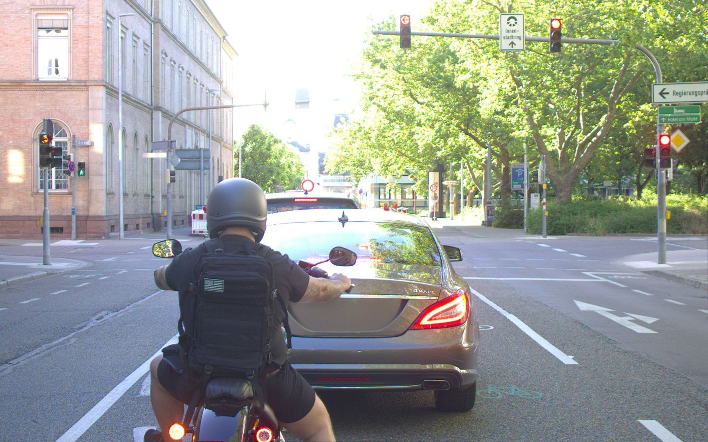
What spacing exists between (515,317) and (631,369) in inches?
197

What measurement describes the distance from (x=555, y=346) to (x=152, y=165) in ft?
149

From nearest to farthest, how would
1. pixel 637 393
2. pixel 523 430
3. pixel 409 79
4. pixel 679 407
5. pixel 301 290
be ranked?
pixel 301 290 → pixel 523 430 → pixel 679 407 → pixel 637 393 → pixel 409 79

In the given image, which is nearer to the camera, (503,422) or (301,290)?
(301,290)

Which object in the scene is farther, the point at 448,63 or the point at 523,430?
the point at 448,63

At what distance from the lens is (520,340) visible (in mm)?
13745

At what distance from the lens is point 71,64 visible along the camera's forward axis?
54240mm

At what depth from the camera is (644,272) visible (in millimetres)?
27739

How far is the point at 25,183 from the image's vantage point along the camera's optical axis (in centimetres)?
4832

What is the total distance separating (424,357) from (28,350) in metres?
6.65

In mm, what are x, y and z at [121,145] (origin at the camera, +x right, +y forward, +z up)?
(-9267, 50789, 2846)

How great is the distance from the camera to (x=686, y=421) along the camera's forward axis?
897cm

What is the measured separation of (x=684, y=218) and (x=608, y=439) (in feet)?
149

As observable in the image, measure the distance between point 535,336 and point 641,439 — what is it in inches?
238

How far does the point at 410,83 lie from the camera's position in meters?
76.9

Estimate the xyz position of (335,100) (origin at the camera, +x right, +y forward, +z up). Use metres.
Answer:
(-0.67, 51.97, 4.74)

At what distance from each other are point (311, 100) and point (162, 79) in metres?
11.2

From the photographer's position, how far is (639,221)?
52.3 meters

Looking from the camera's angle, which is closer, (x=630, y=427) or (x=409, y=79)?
(x=630, y=427)

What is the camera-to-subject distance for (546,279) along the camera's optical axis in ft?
81.4

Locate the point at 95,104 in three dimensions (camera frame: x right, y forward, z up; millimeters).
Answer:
(-9793, 48354, 4273)

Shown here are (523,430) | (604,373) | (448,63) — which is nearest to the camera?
(523,430)

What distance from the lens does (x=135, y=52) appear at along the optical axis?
53.8 meters
